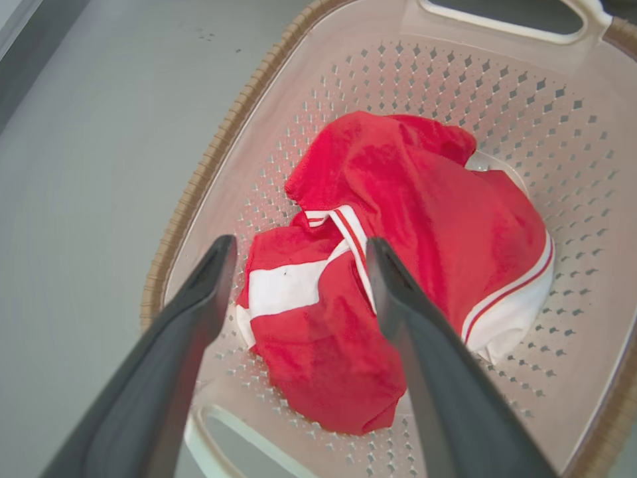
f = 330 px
Is the spot at (88, 93) nearer the camera than the spot at (597, 270), or is it the reverse? Tell me briefly.
Pretty sure it's the spot at (597, 270).
I want to know how far the spot at (322, 242) is from the spot at (611, 42). Tell me briefly.
Just about 20.5 cm.
Farther one, the spot at (302, 348) or the spot at (171, 259)? Tell me briefly.
Farther: the spot at (302, 348)
How far is the spot at (611, 42) from where the picture was taken? Tell me briefly.
Its depth is about 17.9 cm.
Work out how far the spot at (322, 242) is from the camera's viewpoint. Tell me briefly.
Estimated at 24.3 cm.
Give an estimate of the distance between the spot at (88, 93) and the spot at (415, 144). Tell me briefly.
Around 46.9 cm, point to point.
From the spot at (597, 270), how far is the spot at (302, 348)? Tell me briefly.
Approximately 18.4 cm.
